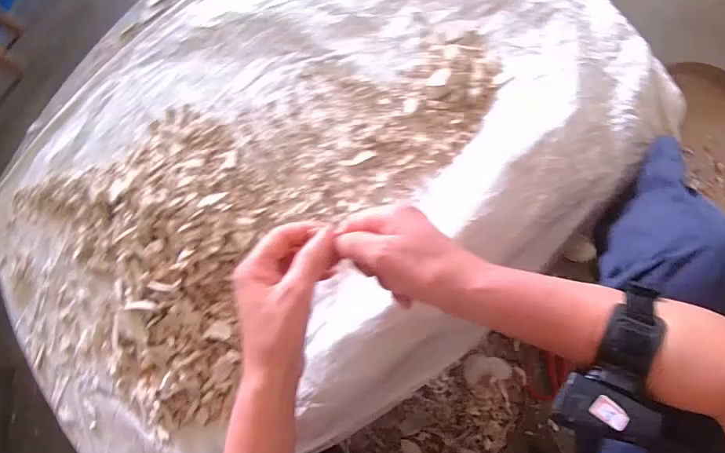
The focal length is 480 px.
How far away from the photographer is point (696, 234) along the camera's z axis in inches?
10.78

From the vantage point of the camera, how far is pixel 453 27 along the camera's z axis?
18.82 inches

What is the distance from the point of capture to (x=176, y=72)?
1.838 ft

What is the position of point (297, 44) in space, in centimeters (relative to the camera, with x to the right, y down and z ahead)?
(-8.2, -20.5, 51.8)

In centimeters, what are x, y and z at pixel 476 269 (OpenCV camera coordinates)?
(7.2, 2.7, 29.7)

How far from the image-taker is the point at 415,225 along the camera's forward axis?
0.315 meters

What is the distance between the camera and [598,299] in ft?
0.892

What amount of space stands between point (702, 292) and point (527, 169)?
196mm

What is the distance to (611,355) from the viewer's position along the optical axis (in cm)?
26.0

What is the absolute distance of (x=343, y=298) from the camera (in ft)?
1.476

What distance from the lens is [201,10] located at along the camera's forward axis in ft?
1.857

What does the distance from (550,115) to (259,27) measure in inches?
13.60

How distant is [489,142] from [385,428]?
1.449 feet

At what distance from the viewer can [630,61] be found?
0.414 m

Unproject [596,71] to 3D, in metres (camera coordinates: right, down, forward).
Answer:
(0.220, -0.161, 0.421)
